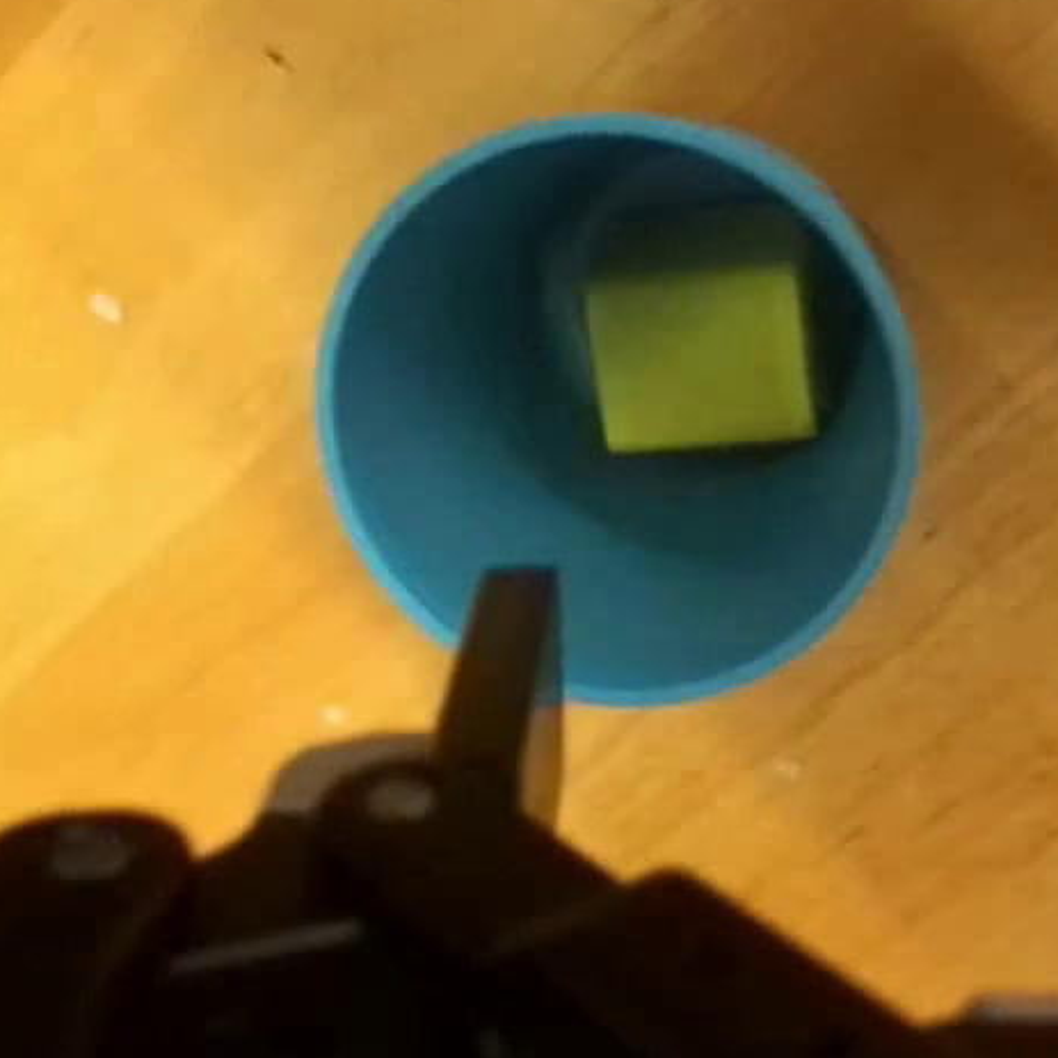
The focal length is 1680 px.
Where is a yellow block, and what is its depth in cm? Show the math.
Position in the image: (700, 362)
Endpoints: (689, 217), (709, 451)
Span in the image = √((709 − 689)² + (451 − 217)²) = 235 px
True span ≈ 3.8 cm
Distance = focal length × true span / span in the image = 1680 × 3.8 / 235 = 27.2 cm
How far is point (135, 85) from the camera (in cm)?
28.8
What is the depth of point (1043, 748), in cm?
30.0
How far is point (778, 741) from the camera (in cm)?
30.9
